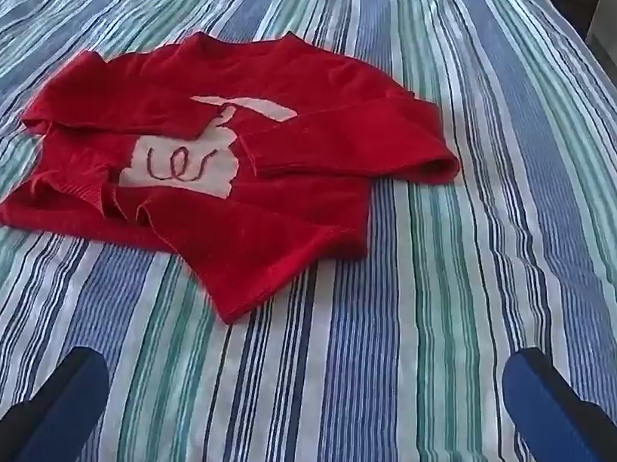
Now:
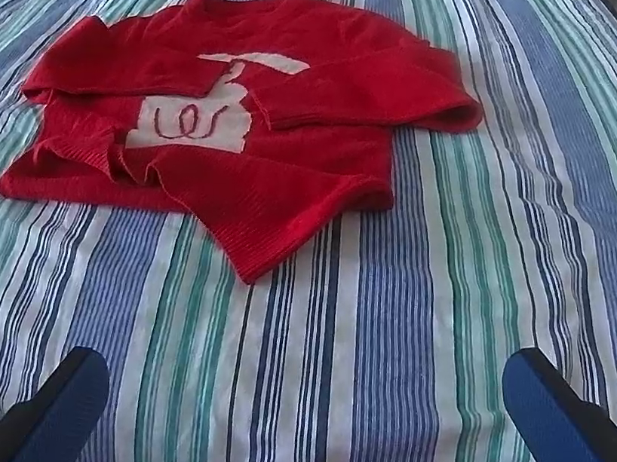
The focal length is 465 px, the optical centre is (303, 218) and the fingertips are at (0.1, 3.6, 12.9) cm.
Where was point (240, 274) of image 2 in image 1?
[221, 314]
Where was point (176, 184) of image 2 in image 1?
[165, 225]
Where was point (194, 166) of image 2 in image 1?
[182, 209]
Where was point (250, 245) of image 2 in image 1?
[231, 287]
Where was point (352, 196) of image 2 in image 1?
[329, 246]
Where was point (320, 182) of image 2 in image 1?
[300, 231]
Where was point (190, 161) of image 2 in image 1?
[178, 204]
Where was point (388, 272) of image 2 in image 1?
[358, 318]
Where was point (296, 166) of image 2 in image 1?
[278, 214]
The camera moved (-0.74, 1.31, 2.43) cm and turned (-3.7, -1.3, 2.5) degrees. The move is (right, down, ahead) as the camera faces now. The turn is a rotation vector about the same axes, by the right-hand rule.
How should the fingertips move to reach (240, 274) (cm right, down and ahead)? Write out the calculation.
Match in image 1: (221, 314)
Lens distortion: too large to triangulate
Depth ≈ 31.8 cm
Right of the camera = (x − centre x) × depth / focal length = (240 − 303) × 31.8 / 465 = -4.3 cm
Down from the camera = (y − centre y) × depth / focal length = (274 − 218) × 31.8 / 465 = 3.8 cm
Offset = (right, down, depth) − fingertips = (-4.3, 3.8, 31.8) − (0.1, 3.6, 12.9) = (-4.4, 0.2, 18.9) cm
Would closing now pinch that exact spot? no
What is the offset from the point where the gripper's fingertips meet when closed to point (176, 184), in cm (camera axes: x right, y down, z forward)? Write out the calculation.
Match in image 1: (165, 225)
Lens distortion: too large to triangulate
Depth ≈ 34.4 cm
Right of the camera ≈ -9.6 cm
Down from the camera ≈ -2.6 cm
Offset = (right, down, depth) − fingertips = (-9.6, -2.6, 34.4) − (0.1, 3.6, 12.9) = (-9.7, -6.2, 21.5) cm
Would closing now pinch that exact spot? no
